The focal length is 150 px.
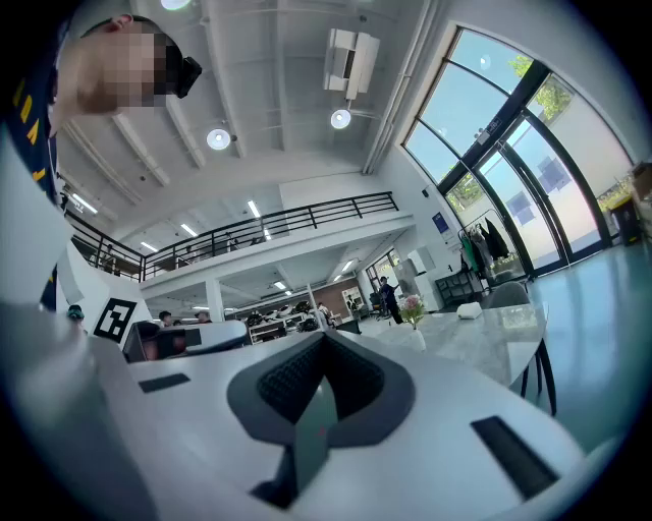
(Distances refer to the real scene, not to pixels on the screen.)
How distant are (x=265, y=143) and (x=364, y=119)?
3387 mm

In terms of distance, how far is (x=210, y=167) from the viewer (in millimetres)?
4198

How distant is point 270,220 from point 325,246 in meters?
1.943

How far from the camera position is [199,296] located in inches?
181.66

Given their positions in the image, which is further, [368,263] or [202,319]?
[368,263]

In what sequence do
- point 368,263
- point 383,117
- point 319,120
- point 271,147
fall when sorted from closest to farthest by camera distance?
1. point 383,117
2. point 319,120
3. point 271,147
4. point 368,263

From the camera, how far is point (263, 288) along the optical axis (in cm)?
587.4

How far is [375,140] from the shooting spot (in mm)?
3853

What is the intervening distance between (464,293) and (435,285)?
807mm

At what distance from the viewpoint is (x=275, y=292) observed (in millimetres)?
6495

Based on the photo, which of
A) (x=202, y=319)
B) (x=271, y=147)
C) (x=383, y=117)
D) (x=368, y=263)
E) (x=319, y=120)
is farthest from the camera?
(x=368, y=263)

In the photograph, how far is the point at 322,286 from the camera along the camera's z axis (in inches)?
268.83

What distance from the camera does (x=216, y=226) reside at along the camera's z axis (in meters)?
5.958

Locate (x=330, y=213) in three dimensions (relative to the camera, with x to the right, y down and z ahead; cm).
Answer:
(14.2, -120.4, 422.1)

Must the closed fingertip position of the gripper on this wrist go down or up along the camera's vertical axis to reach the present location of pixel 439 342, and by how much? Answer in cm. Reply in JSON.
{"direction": "down", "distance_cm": 43.6}

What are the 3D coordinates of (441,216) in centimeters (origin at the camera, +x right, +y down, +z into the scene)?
(284.2, -97.5, 318.6)

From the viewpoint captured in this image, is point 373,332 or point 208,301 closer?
point 208,301

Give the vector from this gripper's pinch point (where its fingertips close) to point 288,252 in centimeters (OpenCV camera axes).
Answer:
(-83.1, -12.5, 334.4)

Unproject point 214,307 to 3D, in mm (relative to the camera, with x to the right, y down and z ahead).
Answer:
(-2430, 1138, 2848)

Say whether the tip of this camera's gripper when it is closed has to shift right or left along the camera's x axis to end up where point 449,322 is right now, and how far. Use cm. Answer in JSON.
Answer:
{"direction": "right", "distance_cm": 88.9}

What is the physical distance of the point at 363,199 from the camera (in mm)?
4530

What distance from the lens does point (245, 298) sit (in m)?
6.082

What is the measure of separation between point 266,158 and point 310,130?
173.2 cm

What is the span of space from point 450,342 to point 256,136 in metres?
6.240

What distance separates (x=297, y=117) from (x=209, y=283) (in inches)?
200.45

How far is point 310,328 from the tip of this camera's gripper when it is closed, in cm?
342.6
